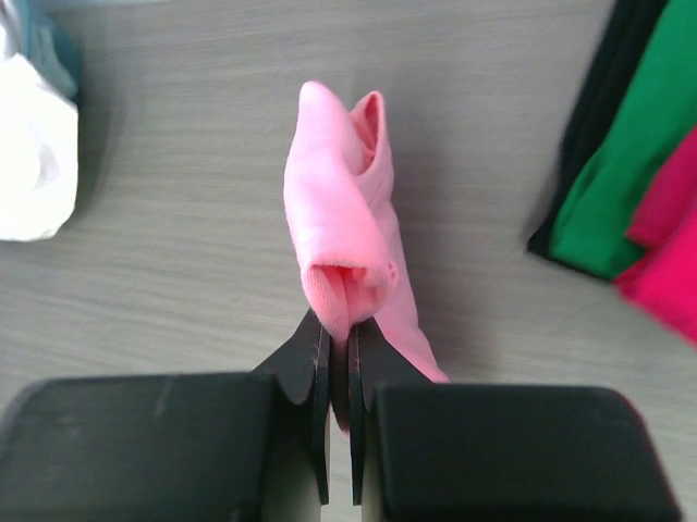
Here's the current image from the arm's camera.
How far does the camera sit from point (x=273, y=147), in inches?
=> 15.0
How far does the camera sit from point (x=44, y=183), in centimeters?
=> 39.2
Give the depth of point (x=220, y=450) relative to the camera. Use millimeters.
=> 37
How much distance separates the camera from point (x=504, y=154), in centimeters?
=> 31.6
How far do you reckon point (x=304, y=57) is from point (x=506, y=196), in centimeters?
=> 21.1
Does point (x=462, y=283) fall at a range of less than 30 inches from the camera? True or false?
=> true
